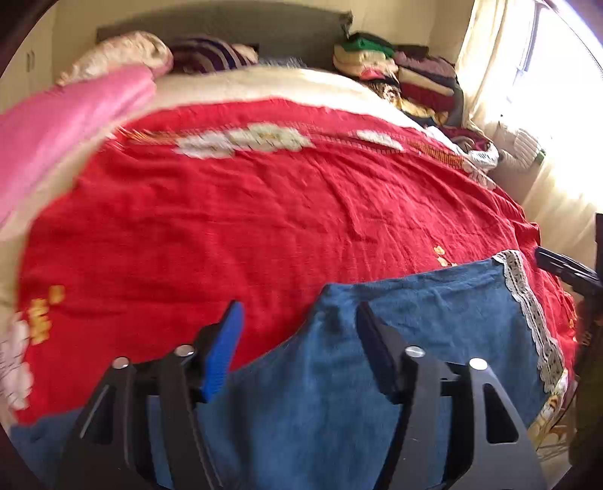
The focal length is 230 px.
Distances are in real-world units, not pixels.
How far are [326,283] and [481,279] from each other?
0.568 feet

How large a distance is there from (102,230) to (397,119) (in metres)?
0.791

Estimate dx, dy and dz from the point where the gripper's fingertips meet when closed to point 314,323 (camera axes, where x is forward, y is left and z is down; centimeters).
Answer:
(0.7, -1.0, 1.1)

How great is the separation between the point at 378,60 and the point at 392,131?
1251mm

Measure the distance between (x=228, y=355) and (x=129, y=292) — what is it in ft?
0.359

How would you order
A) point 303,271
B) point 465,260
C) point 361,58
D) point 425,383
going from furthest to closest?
point 361,58
point 465,260
point 303,271
point 425,383

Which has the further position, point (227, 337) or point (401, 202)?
point (401, 202)

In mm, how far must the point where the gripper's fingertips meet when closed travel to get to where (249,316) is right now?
39

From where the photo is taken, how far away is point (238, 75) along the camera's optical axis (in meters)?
0.856

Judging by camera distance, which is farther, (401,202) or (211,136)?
(211,136)

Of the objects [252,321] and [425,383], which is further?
[252,321]

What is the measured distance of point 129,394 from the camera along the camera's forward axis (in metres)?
0.046

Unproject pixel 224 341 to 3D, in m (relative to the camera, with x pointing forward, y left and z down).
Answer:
(0.085, 0.031, 0.038)

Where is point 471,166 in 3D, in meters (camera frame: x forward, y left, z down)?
(0.400, -0.395, -0.188)

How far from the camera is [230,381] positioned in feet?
0.359

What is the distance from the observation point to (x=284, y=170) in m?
0.256

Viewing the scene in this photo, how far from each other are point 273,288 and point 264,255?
1.16 inches

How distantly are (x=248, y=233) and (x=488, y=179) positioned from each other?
547mm

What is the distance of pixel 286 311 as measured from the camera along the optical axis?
0.156 meters

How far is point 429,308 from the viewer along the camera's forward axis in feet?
0.517

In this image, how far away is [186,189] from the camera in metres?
0.203

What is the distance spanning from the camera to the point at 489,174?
3.544 feet

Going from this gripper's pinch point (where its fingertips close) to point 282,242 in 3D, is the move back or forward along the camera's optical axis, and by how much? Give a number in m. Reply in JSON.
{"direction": "forward", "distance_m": 0.061}

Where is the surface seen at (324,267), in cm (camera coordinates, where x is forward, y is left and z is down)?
(18.4, -2.0, 1.5)

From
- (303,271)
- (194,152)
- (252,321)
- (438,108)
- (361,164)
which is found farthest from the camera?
(438,108)

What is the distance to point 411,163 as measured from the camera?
0.344 metres

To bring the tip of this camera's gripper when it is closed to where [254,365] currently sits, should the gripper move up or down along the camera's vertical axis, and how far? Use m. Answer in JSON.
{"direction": "down", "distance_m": 0.031}
